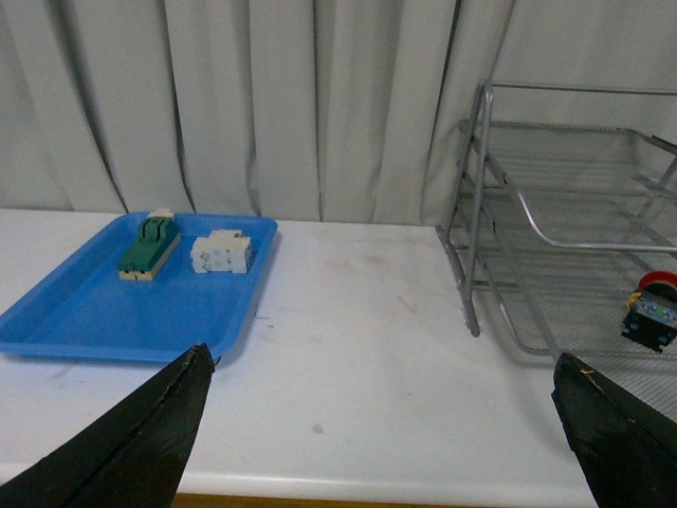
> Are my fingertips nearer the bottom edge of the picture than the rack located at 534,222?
yes
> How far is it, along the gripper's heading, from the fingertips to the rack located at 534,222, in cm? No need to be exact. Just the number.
26
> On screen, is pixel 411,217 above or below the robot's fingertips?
above
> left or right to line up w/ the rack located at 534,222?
right
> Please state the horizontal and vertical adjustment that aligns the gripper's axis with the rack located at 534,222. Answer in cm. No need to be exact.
17 right, 9 down
